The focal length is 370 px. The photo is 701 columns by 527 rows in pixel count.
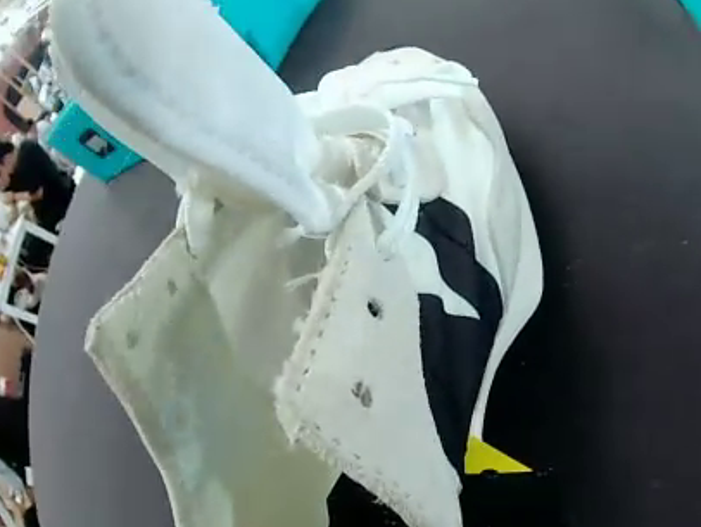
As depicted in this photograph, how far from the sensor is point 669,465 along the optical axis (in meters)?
0.09

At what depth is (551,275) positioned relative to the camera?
0.15 meters

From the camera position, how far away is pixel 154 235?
32.6 cm

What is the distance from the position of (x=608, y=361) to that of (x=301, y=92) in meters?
0.31

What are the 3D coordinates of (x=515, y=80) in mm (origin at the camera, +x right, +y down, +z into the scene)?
(102, -128, 207)

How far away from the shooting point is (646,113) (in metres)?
0.16

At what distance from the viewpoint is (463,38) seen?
245 millimetres

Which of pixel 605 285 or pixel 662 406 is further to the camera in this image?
pixel 605 285

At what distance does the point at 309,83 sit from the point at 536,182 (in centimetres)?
22.1

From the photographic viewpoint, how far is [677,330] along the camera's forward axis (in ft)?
0.37

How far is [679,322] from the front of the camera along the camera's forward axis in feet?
0.38

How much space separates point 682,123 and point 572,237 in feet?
0.40

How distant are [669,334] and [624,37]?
23.7cm

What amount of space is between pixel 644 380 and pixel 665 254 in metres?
0.07

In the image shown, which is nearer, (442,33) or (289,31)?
(442,33)

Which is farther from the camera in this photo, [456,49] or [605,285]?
[456,49]

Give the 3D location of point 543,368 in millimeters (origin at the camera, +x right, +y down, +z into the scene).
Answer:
(84, 47, 140)

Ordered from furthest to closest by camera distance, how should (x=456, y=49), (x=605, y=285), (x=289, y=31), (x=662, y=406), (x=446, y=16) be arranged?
(x=289, y=31), (x=446, y=16), (x=456, y=49), (x=605, y=285), (x=662, y=406)

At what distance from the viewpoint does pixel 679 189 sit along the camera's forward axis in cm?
13.4

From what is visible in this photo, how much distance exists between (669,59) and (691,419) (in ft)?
0.83

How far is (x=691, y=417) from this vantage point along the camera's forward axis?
0.10 metres

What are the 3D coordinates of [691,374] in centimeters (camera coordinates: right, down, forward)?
(14.9, 4.8, 10.3)

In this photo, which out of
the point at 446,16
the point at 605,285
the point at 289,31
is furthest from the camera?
the point at 289,31
